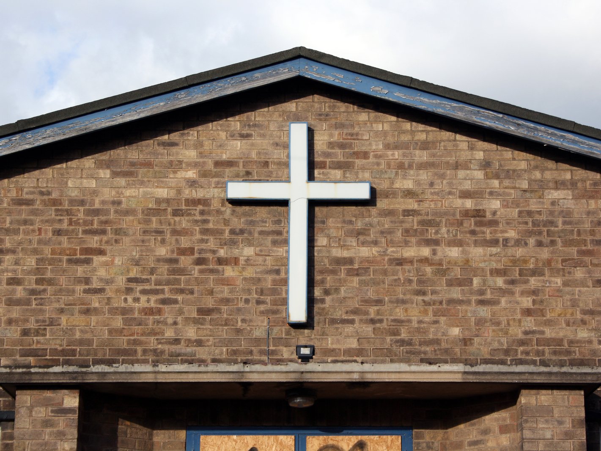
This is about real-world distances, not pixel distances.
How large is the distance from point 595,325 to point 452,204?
2.22 meters

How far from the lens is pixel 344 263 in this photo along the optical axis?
12002 millimetres

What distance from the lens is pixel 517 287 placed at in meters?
12.0

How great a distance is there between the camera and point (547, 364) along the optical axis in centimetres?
1168

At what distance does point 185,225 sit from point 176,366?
1.84 m

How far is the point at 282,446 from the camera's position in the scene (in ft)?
39.9

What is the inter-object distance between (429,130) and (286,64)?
6.49 feet

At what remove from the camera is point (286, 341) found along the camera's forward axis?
11695mm

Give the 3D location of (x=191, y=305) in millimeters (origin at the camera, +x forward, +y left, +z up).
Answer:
(11824, 1285, -943)

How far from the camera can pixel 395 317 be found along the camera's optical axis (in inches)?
465

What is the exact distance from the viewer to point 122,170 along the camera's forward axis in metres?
12.4

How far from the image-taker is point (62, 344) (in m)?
11.7

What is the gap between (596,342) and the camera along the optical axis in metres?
11.9

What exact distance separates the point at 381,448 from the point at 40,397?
4090 mm

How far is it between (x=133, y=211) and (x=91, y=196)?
0.57 m

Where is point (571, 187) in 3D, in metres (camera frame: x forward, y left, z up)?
(12.42, -3.36, 0.47)

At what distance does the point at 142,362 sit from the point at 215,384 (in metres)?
0.92

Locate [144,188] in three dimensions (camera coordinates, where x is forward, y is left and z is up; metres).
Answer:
(12.29, 1.91, 0.46)
